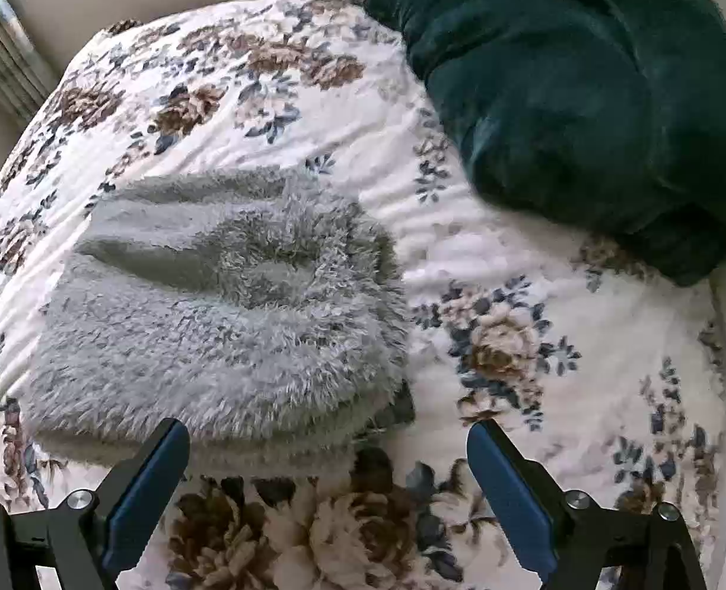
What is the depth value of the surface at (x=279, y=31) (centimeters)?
70.6 centimeters
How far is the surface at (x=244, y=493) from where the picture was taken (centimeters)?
34.5 centimeters
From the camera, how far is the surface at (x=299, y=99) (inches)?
23.4 inches
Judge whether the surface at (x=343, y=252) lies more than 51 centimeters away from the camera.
no
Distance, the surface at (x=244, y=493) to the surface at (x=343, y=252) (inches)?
11.9 inches
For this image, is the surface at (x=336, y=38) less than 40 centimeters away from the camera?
no
